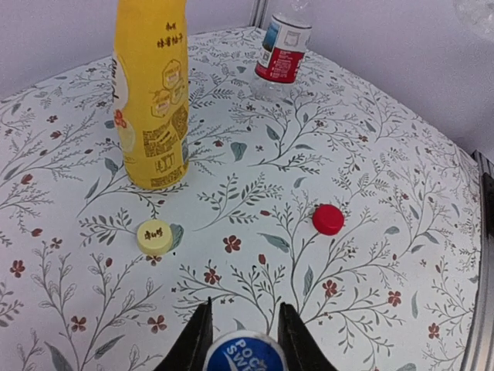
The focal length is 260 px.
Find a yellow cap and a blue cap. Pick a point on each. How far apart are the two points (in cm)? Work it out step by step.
Yellow cap: at (155, 237), depth ≈ 20.2 cm
Blue cap: at (247, 355), depth ≈ 7.5 cm
Gap in the image plane ≈ 7.4 cm
Depth gap = 20.2 − 7.5 = 12.7 cm
Straight-line distance = √(gap in the image plane² + depth gap²) = √(7.4² + 12.7²) = 14.7 cm
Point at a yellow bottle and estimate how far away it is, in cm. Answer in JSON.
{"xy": [150, 93], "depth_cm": 16.7}
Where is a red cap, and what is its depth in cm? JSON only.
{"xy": [328, 219], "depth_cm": 24.7}
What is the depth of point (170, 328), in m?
0.168
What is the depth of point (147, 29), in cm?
13.9
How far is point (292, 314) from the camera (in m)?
0.082
